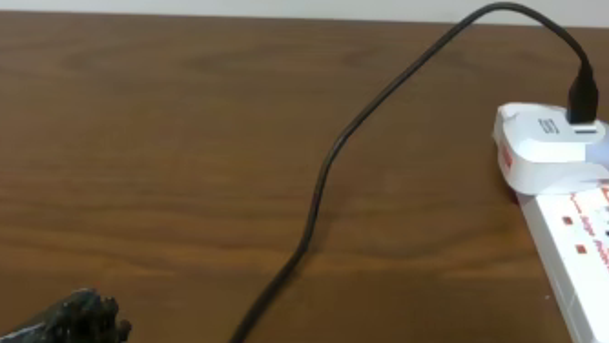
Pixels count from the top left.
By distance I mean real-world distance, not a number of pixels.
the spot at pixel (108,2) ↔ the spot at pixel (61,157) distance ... 25.5 centimeters.
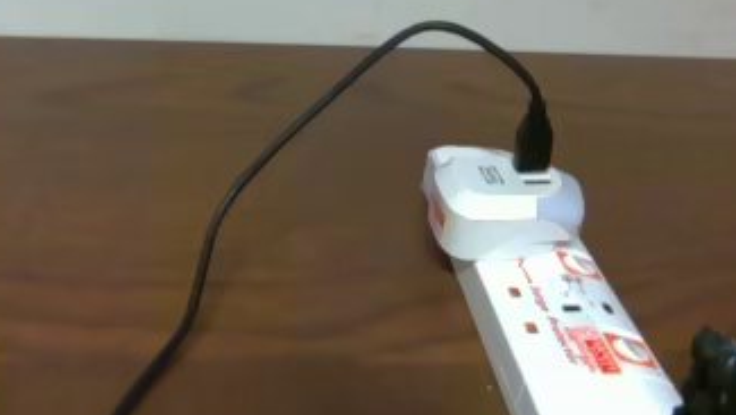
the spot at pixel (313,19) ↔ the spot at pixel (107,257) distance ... 31.4 centimeters.
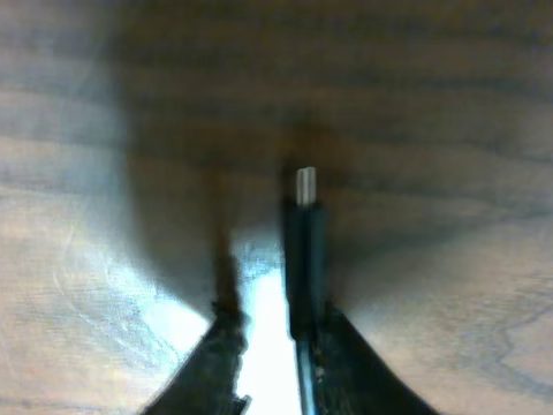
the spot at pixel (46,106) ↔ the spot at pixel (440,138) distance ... 7.4 centimeters.
